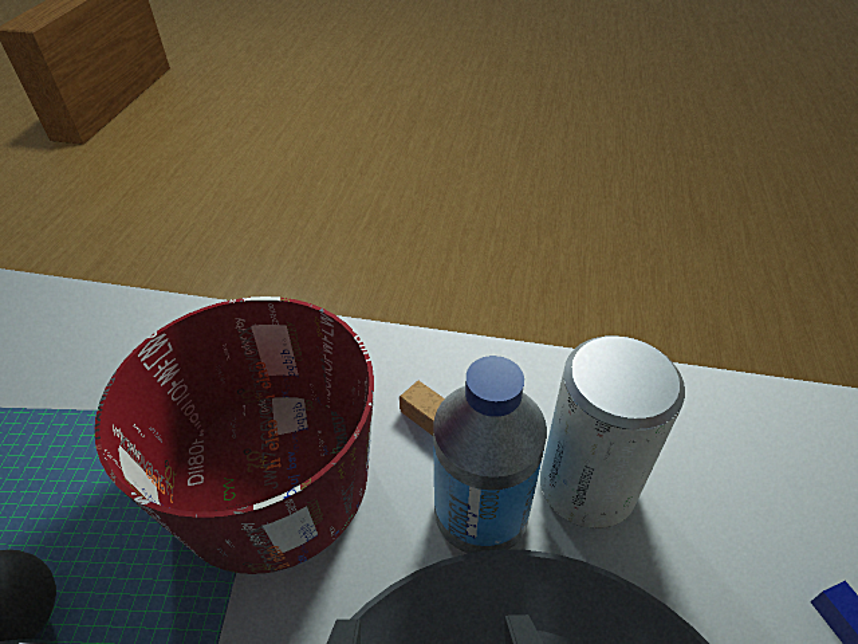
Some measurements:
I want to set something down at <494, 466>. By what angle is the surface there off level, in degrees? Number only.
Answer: 56
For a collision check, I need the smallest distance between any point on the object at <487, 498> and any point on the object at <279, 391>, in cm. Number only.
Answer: 3.7
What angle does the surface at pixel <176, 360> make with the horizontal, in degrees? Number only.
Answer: 83
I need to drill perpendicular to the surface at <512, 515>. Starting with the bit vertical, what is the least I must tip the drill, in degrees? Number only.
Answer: 90
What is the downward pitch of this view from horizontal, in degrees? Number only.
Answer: 46
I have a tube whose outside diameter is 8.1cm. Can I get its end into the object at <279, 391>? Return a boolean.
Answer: True
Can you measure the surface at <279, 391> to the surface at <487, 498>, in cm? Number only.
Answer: 20.0
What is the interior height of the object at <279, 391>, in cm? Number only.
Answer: 9.4
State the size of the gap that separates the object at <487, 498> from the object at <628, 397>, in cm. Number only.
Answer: 1.2
